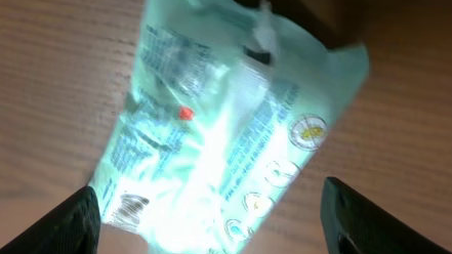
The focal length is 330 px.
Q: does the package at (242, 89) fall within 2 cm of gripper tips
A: no
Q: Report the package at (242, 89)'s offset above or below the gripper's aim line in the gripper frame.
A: up: 2.6 cm
